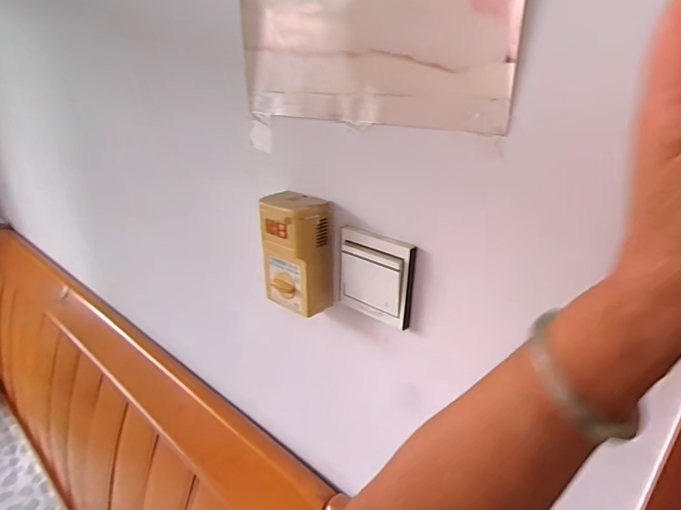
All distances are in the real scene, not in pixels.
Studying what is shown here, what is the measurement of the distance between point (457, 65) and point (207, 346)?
1184 millimetres

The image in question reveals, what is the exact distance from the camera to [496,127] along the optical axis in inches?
12.22

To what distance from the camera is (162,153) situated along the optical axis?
4.384 feet

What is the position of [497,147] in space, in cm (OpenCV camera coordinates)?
(11.7, -8.0, 31.4)

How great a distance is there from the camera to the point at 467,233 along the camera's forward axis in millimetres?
351

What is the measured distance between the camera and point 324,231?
439 mm

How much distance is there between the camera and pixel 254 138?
0.490 m

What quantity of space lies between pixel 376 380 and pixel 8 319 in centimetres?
129.9

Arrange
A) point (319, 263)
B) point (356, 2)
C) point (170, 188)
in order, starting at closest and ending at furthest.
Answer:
1. point (356, 2)
2. point (319, 263)
3. point (170, 188)

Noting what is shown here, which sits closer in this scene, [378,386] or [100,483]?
[378,386]

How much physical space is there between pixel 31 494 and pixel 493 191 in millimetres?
1553

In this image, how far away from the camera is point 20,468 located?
1347mm

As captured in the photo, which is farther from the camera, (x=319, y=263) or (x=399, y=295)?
(x=319, y=263)

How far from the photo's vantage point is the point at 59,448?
1.149 m

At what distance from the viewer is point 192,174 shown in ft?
4.728

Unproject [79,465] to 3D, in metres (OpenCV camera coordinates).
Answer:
(-0.681, 0.551, 1.092)

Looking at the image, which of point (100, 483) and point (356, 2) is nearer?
point (356, 2)

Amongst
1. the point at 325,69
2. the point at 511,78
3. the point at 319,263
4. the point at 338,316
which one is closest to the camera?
the point at 511,78

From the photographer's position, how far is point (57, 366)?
110.5 centimetres

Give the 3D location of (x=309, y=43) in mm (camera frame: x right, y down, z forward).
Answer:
(-28, -194, 385)

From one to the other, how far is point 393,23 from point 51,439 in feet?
4.580

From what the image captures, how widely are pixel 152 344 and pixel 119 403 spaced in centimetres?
16.4

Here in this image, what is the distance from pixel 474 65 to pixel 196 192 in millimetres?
1361
